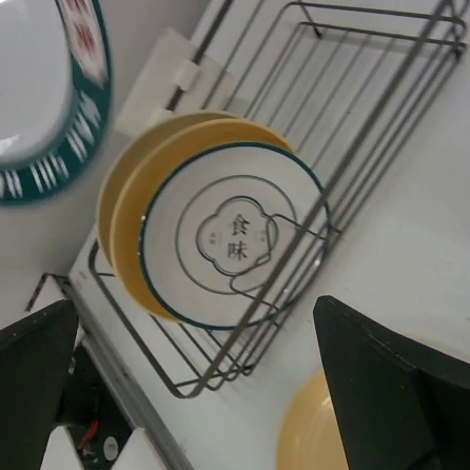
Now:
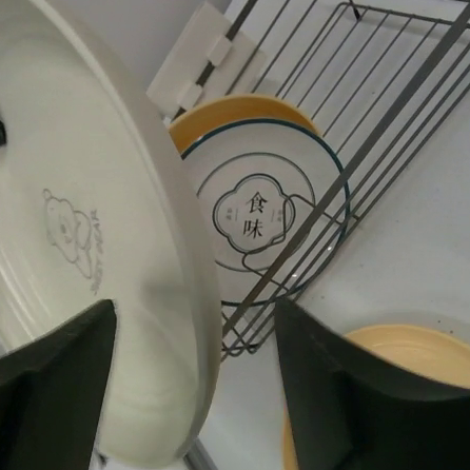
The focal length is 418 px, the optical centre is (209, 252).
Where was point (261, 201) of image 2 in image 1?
[244, 223]
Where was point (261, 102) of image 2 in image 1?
[236, 126]
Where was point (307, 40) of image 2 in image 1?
[272, 59]
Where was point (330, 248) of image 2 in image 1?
[317, 262]
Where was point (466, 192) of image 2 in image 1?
[441, 199]
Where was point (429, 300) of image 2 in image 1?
[417, 308]
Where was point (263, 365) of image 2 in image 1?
[259, 384]
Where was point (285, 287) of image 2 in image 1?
[275, 306]
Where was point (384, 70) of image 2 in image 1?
[350, 84]
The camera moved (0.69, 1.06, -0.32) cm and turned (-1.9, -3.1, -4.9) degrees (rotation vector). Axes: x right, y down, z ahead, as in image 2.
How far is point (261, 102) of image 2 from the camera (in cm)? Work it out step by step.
Same point in image 1: (236, 126)
Lens distortion: small
With the camera's turn undone = (236, 126) rotated by (1.9, 3.1, 4.9) degrees = (271, 114)
Parallax in y = 114 - 102 = 12 px
Pixels from centre = 114 - 252 = -138 px
Depth = (focal length * move down - pixels from centre * move ahead) / parallax = (418 * 1.06 - (-138) * (-0.32)) / 12 = (443.08 - 44.16) / 12 = 398.92 / 12 = 33.2 cm
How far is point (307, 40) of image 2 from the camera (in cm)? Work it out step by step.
Same point in image 1: (272, 59)
Lens distortion: small
With the camera's turn undone = (272, 59) rotated by (1.9, 3.1, 4.9) degrees = (314, 47)
Parallax in x = 314 - 307 = 7 px, too small to triangulate
Depth ≈ 52.2 cm
